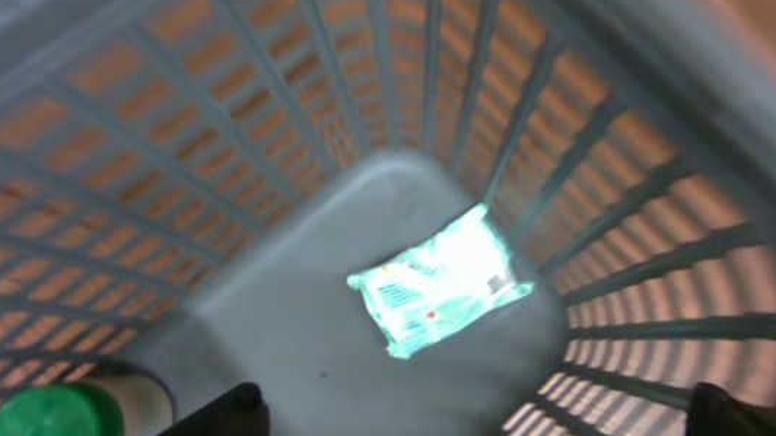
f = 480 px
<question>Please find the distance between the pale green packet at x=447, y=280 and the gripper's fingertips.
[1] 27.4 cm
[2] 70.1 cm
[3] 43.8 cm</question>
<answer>[1] 27.4 cm</answer>
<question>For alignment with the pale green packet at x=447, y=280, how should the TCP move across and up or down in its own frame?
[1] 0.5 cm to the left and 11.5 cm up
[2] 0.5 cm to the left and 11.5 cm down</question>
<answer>[2] 0.5 cm to the left and 11.5 cm down</answer>
